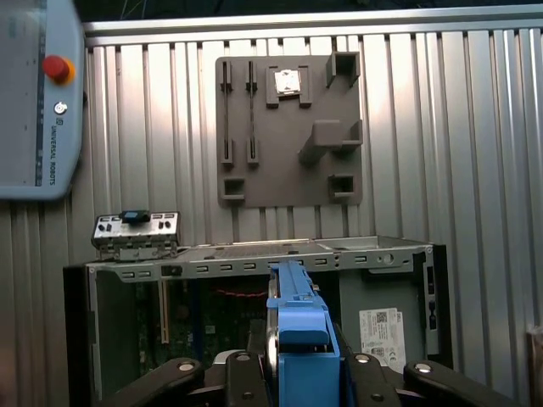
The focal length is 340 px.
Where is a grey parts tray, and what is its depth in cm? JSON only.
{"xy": [289, 125], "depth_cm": 48.2}
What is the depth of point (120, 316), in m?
0.385
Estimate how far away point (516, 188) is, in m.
0.495
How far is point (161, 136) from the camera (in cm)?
48.8
